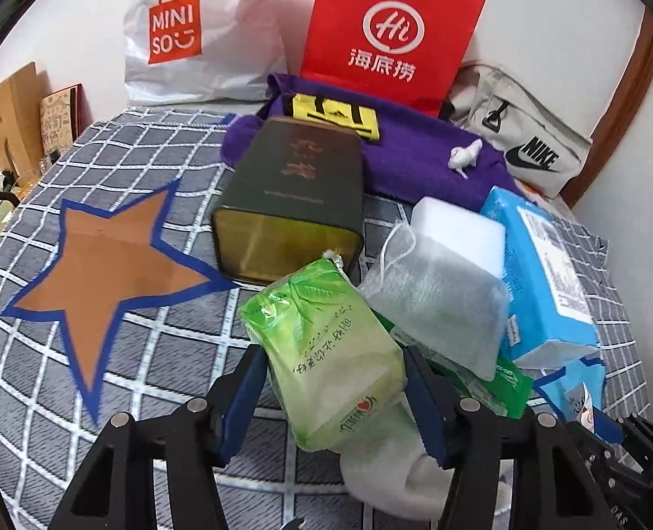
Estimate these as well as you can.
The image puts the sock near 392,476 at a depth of 9.2 cm.
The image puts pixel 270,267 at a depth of 16.0 cm.
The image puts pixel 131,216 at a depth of 18.1 cm.
